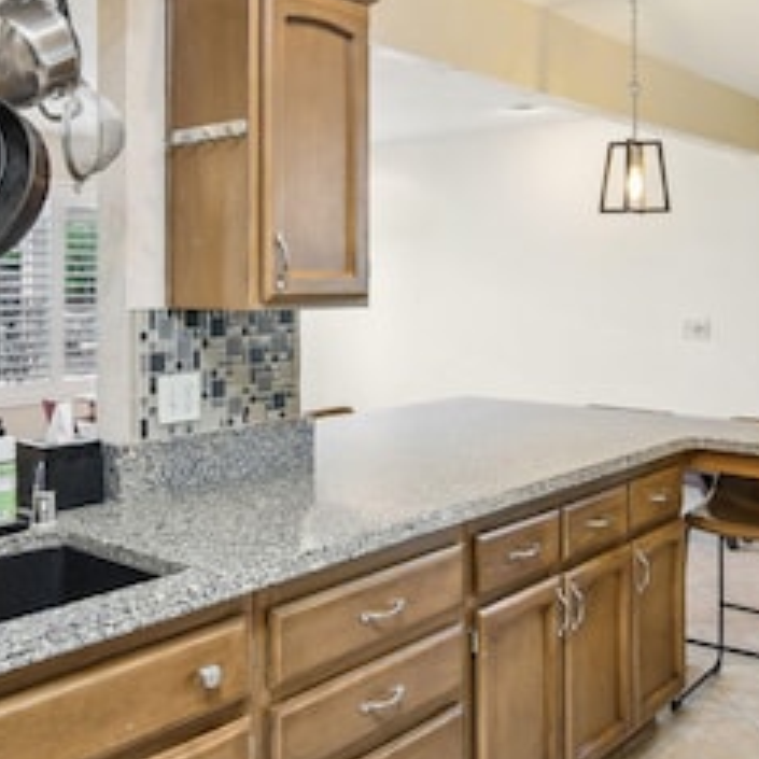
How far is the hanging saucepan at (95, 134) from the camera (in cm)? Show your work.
Edge pixels: (86, 84), (86, 182)
Actual size ≈ 20.9 cm
Size in pixels = 182 - 84 = 98 px
Focal length ≈ 940 px
Distance from the camera = focal length · actual size / size in pixels = 940 · 20.9 / 98 = 200.5 cm
